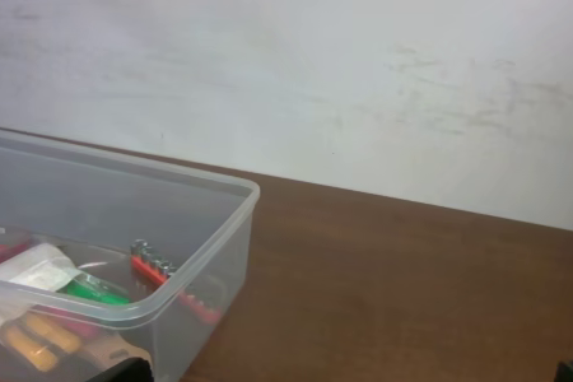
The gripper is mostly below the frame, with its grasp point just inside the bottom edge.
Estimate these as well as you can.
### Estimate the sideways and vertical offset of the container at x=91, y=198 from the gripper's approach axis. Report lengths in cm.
It's 24.9 cm left and 6.6 cm down in the gripper's frame.

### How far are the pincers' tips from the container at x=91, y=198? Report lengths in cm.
39.2 cm from the fingertips.

